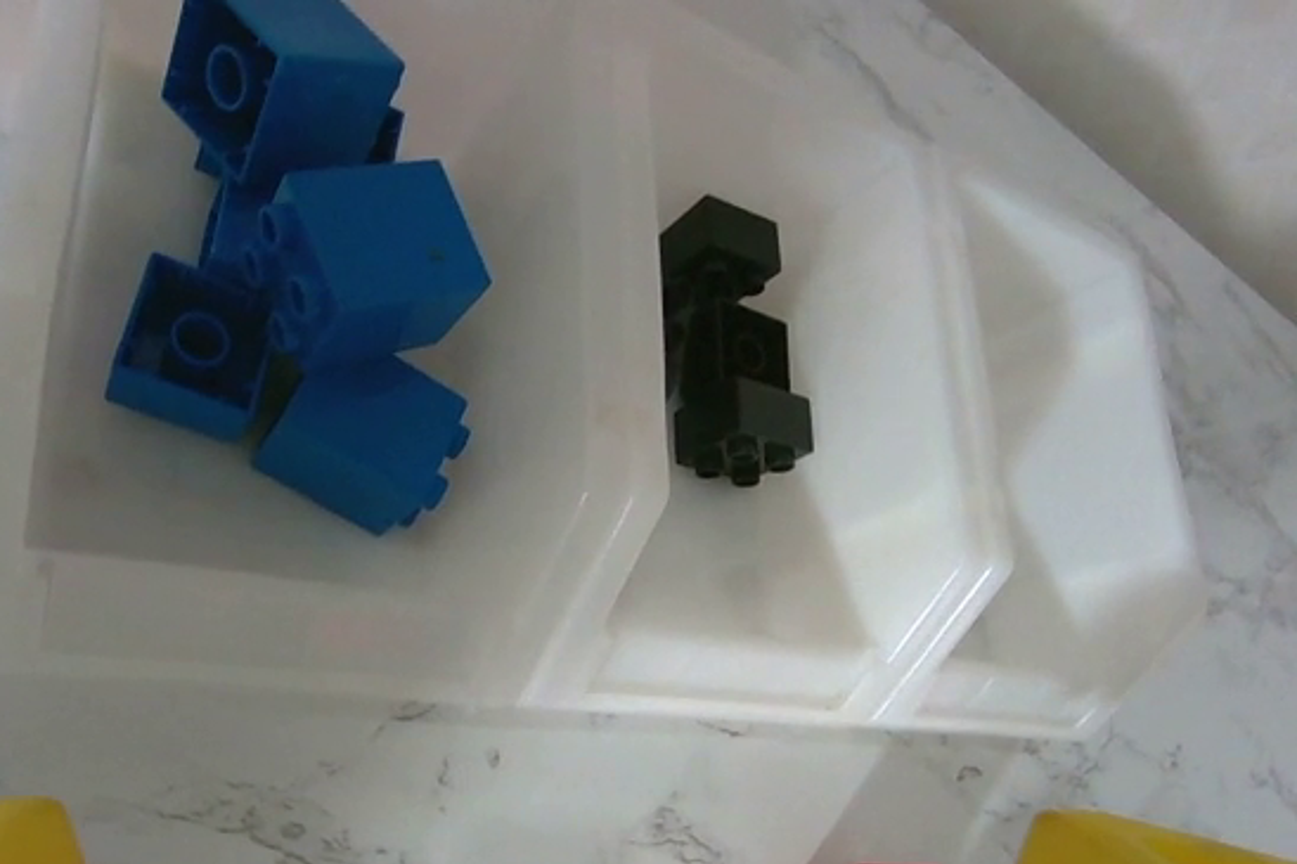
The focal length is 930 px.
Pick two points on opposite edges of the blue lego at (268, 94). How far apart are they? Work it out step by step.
Real span ≈ 5.3 cm
Edge pixels: (164, 94), (391, 94)
Apparent span = 391 - 164 = 227 px
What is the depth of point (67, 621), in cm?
17.3
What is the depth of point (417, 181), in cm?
20.6
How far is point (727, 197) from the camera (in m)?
0.30
